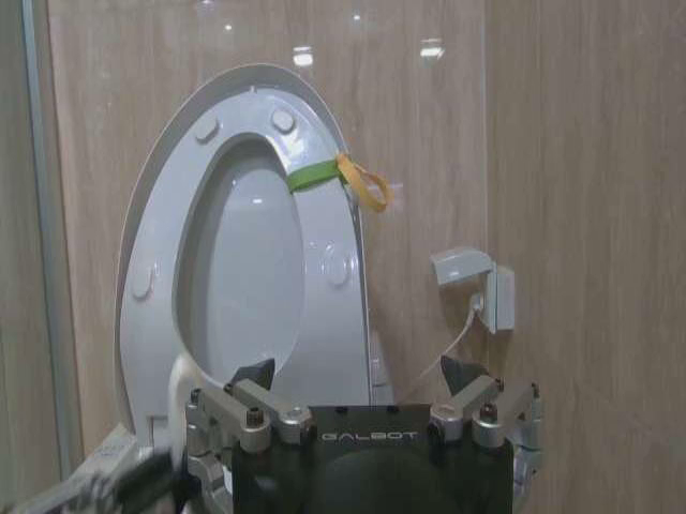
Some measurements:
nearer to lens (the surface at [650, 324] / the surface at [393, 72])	The surface at [650, 324]
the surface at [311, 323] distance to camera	49.5 centimeters
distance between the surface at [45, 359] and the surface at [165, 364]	59.5 centimeters
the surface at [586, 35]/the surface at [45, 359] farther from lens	The surface at [45, 359]
